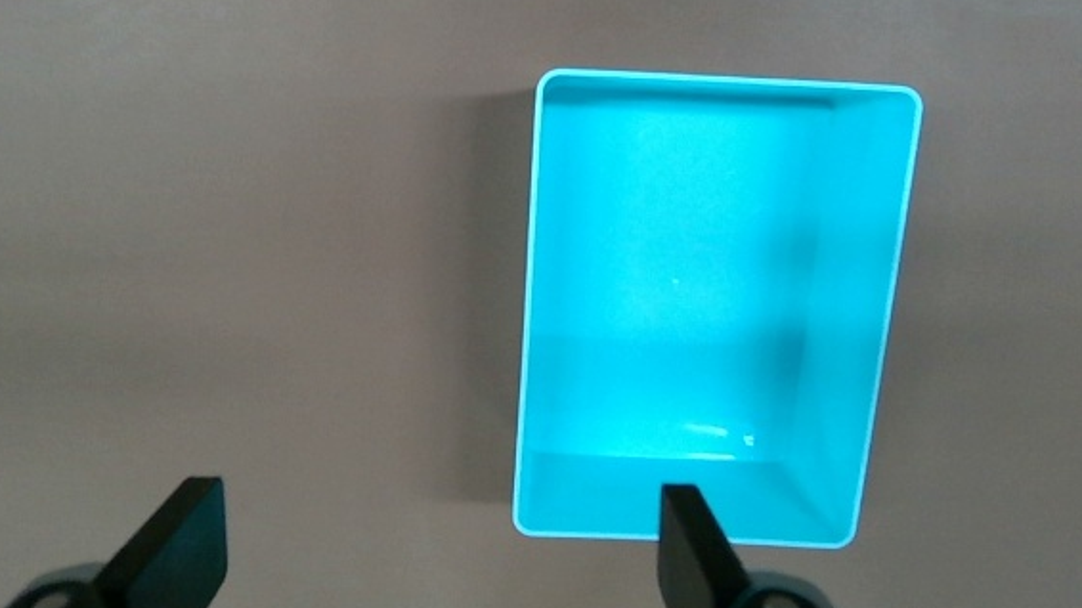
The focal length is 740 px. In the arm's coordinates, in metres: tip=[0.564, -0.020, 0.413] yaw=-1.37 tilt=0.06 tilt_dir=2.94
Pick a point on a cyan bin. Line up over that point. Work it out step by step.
Cyan bin: pixel (723, 85)
Spot straight below the gripper: (490, 213)
Offset right in the picture ≈ 0.158 m
Offset up in the picture ≈ 0.094 m
Picture right, in the arm's axes = (cos(yaw), sin(yaw)) = (cos(-1.37), sin(-1.37)) = (0.199, -0.980)
Picture up, in the arm's axes = (-sin(yaw), cos(yaw)) = (0.980, 0.199)
Move = offset right × picture right + offset up × picture up = 0.158 × (0.199, -0.980) + 0.094 × (0.980, 0.199) = (0.124, -0.136) m
Target = tip + move = (0.564, -0.020) + (0.124, -0.136) = (0.688, -0.156) m
Distance to move = √(0.124² + (-0.136)²) = 0.184 m
Already lined up (within 0.02 m)? 0.184 ≥ 0.02, so no
